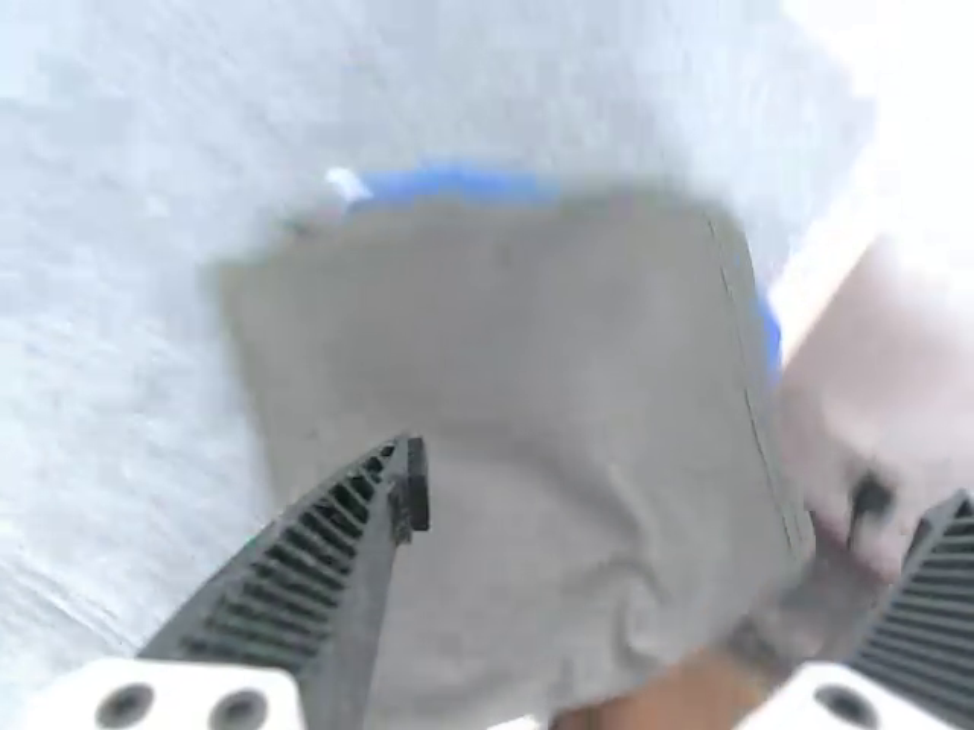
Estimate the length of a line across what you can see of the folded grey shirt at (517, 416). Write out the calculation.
Physical span ≈ 22.1 cm
Edge pixels: (464, 197), (587, 701)
Apparent span = √((587 - 464)² + (701 - 197)²) = 519 px
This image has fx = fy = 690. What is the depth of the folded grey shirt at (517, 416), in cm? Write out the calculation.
Distance from the camera = focal length · physical span / apparent span = 690 · 22.1 / 519 = 29.4 cm
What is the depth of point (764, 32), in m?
0.327
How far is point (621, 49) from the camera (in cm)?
31.4
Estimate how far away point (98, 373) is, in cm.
28.7
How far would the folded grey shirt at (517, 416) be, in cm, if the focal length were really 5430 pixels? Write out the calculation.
Distance from the camera = focal length · physical span / apparent span = 5430 · 22.1 / 519 = 231.2 cm
